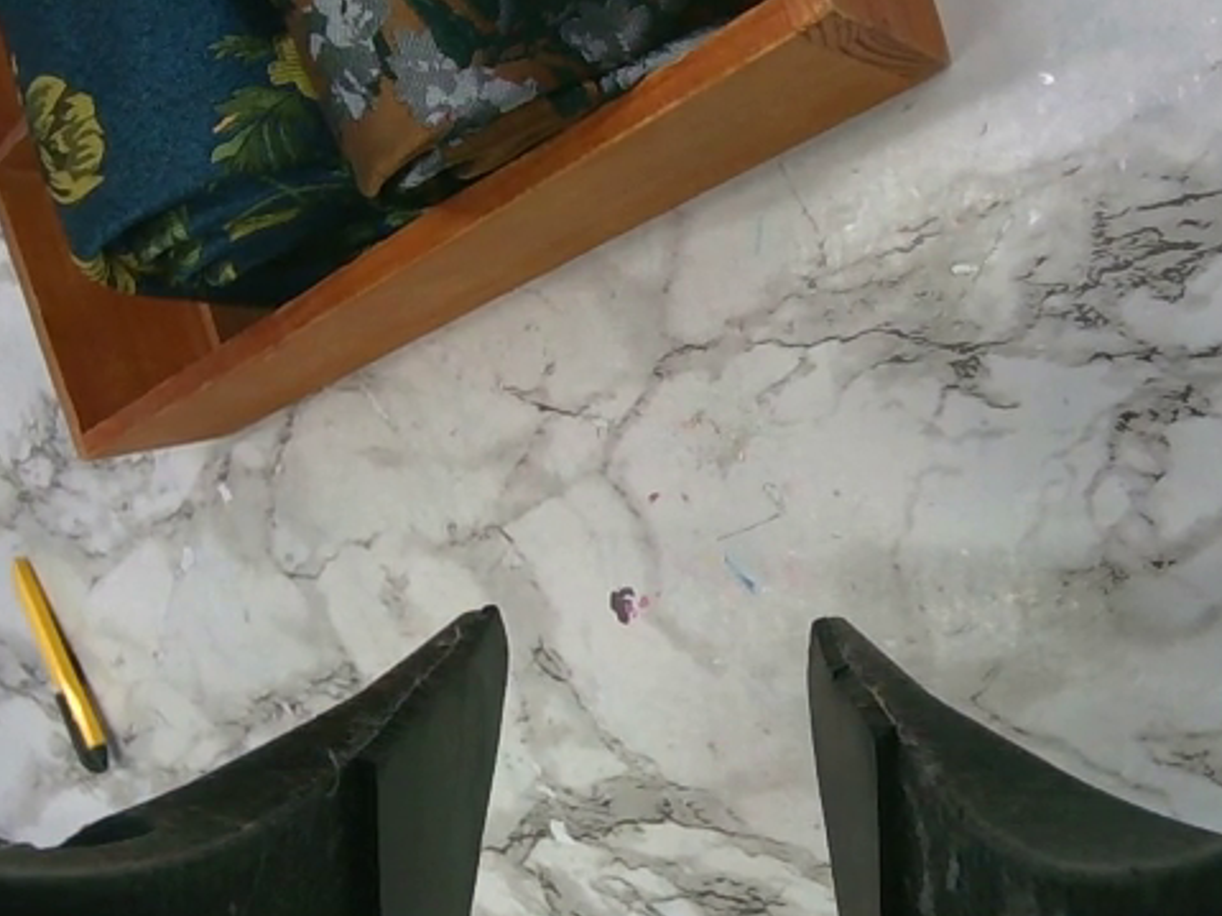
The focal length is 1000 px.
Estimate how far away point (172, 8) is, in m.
0.17
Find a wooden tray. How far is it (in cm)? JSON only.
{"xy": [534, 205], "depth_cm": 18.4}
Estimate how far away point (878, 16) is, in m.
0.15
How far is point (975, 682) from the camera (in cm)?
20.0
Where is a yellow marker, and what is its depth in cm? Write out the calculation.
Position in the image: (75, 697)
Edges: (24, 560), (99, 768)
Size in pixels = sqrt((99 - 24)**2 + (768 - 560)**2) = 221 px
True size ~ 10.0 cm
Depth = focal length * true size / size in pixels = 1000 * 10.0 / 221 = 45.2 cm
